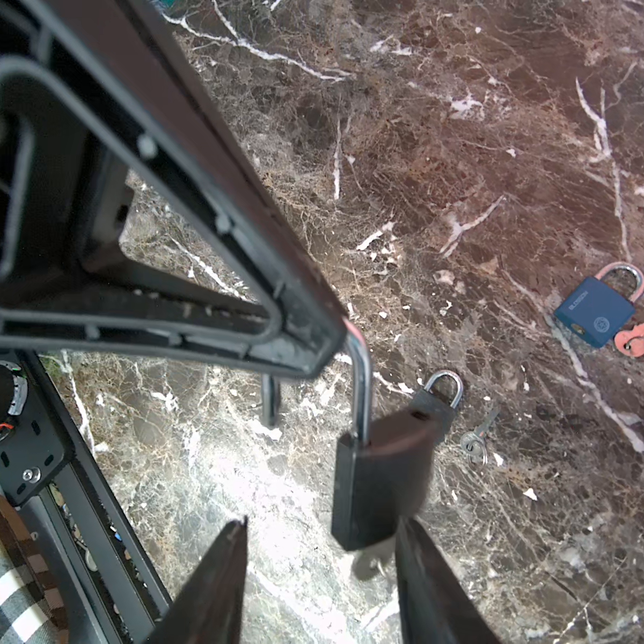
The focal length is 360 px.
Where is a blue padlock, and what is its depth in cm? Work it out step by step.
Pixel: (596, 312)
Edges: (575, 333), (636, 267)
Size in the image = √((636 − 575)² + (333 − 267)²) = 90 px
Actual size ≈ 6.6 cm
Distance = focal length × actual size / size in the image = 360 × 6.6 / 90 = 26.4 cm
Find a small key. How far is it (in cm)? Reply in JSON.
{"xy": [631, 341], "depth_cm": 25.8}
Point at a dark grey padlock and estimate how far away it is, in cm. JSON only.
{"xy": [385, 454], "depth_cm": 8.5}
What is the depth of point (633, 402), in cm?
25.2
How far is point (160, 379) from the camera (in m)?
0.339
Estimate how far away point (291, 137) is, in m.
0.373
